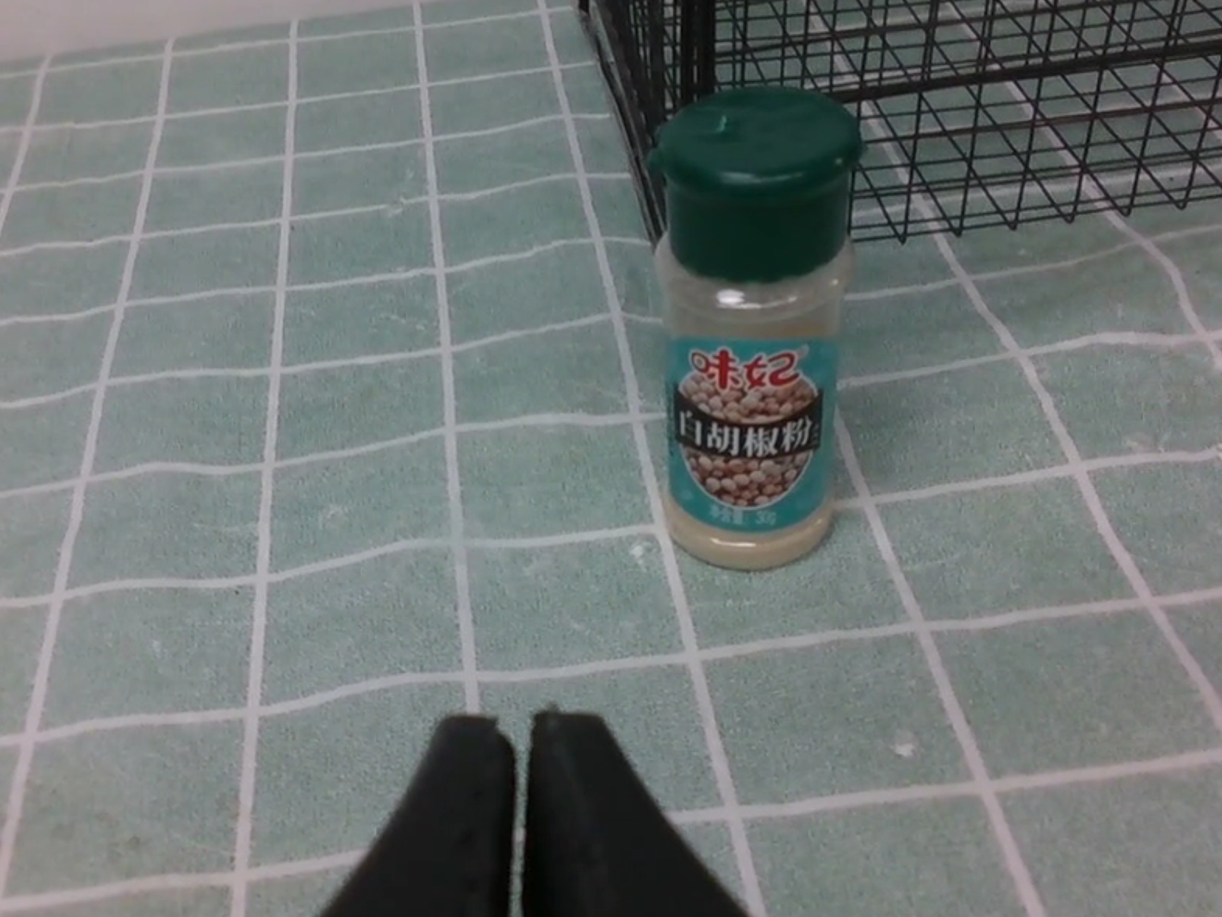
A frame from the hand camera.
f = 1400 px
For a 2 cm opening, is the shaker jar narrow enough?

no

Measure longest side of the shaker jar. In cm, please.

10.2

